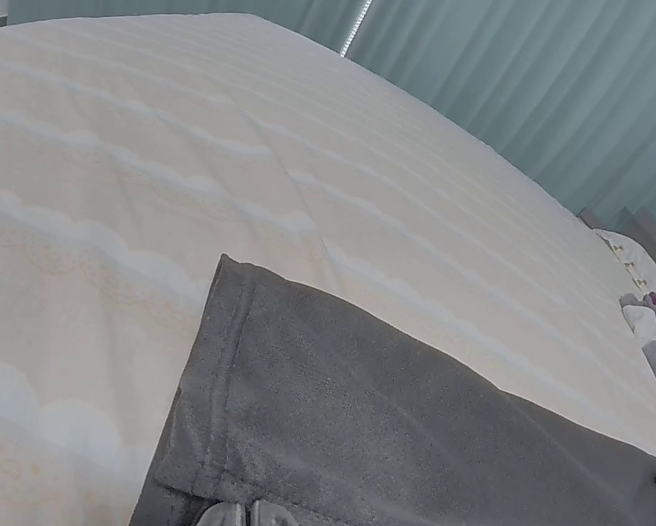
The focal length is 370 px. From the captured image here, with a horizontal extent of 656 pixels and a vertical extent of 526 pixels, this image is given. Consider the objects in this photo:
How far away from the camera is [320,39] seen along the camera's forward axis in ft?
4.56

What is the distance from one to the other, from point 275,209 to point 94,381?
0.15m

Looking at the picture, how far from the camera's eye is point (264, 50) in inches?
25.08

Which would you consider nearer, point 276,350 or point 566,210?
point 276,350

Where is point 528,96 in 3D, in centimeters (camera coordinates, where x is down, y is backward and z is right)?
(-69.2, -142.0, 83.7)

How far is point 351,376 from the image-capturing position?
0.478 ft

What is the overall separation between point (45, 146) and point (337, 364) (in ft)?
0.64

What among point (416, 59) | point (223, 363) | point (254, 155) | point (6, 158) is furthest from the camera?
point (416, 59)

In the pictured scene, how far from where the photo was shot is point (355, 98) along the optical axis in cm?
63.4

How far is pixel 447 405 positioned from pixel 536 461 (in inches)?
2.62

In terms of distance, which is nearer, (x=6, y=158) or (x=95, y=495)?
(x=95, y=495)

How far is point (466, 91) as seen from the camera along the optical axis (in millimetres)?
1446

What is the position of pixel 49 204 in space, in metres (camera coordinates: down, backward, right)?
(-0.031, -0.137, -0.124)

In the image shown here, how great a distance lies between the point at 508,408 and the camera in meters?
0.18

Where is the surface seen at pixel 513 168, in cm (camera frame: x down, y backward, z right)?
(-31.3, -116.6, 60.6)

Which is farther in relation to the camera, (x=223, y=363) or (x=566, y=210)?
(x=566, y=210)

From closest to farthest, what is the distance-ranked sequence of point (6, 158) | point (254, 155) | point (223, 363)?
point (223, 363) < point (6, 158) < point (254, 155)

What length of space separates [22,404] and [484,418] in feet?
0.64

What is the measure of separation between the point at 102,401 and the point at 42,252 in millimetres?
71

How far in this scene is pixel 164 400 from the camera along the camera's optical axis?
0.341 feet

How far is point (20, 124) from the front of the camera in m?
0.17

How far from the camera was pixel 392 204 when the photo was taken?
32.7cm

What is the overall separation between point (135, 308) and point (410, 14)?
5.190ft
